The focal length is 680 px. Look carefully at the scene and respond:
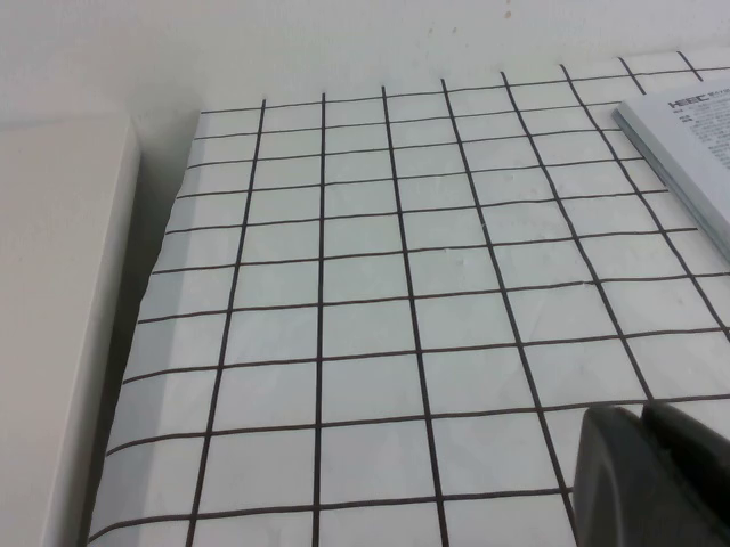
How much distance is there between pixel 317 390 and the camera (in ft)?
1.04

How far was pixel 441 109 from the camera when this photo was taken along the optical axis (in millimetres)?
526

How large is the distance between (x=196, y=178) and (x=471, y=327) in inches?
9.37

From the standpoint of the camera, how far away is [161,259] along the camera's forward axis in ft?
1.34

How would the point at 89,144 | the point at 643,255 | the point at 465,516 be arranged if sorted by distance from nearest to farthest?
the point at 465,516 → the point at 643,255 → the point at 89,144

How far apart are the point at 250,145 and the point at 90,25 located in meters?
0.15

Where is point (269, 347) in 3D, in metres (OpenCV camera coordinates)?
(-0.049, 0.036, 0.343)

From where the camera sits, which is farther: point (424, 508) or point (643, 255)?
point (643, 255)

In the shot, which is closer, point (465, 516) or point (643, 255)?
point (465, 516)

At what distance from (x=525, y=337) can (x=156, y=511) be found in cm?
18.3

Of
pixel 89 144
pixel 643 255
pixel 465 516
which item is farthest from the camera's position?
pixel 89 144

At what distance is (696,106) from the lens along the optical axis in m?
0.50

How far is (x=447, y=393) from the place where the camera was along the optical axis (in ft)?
1.02

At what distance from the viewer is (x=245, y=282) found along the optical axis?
0.39m

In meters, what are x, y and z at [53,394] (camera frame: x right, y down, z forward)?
(-0.152, 0.058, 0.334)

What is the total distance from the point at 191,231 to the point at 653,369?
27.5cm

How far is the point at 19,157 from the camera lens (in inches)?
20.69

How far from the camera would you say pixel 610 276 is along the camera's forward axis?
36.3 cm

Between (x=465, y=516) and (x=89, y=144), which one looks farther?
(x=89, y=144)

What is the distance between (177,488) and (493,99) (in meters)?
0.38

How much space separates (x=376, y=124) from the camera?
0.52 metres

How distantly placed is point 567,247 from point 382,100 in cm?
22.7

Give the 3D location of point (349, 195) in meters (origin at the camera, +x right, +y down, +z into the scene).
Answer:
(-0.011, -0.053, 0.445)
